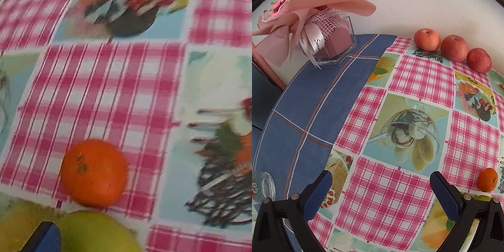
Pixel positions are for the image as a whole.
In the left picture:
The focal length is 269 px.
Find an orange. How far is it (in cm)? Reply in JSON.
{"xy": [95, 172], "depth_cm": 13.7}
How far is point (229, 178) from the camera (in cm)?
15.2
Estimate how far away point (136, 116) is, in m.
0.176
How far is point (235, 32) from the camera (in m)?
0.179
